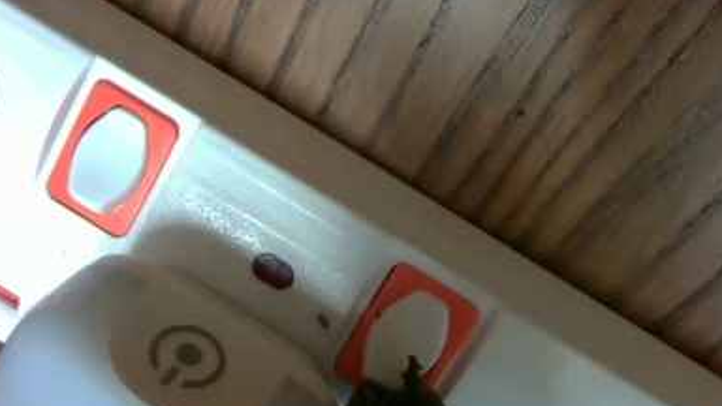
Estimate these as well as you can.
From the camera, how far is the spot at (70, 143)?
4.0 inches
How far into the scene is the spot at (533, 256), counting from the camera?
4.3 inches
how about the spot at (230, 237), is it farther than 8.7 inches from the camera
no
What's the depth to the spot at (245, 143)?
3.8 inches
How far is it from the spot at (245, 143) over to the spot at (533, 256)?
2.1 inches
Along the viewing direction, how far away is the spot at (226, 109)?
4.0 inches
So how far is the spot at (226, 109) from the spot at (70, 143)?
1.0 inches
distance camera the spot at (343, 213)
3.7 inches
